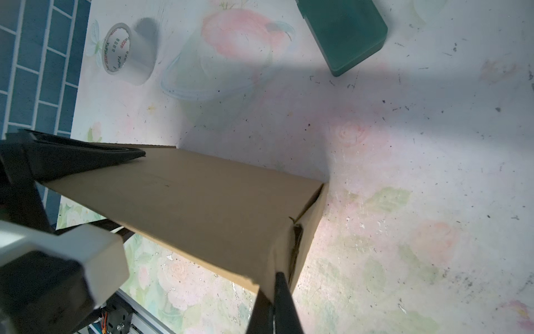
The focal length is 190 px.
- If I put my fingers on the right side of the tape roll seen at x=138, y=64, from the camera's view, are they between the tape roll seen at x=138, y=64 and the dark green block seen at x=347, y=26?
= yes
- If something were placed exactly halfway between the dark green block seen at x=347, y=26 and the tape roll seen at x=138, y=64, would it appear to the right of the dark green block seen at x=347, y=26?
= no
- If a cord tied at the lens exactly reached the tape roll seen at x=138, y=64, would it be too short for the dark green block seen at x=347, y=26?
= no
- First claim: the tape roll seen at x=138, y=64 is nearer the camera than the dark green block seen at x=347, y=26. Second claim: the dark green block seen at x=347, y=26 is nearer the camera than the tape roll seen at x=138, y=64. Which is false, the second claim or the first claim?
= the first claim
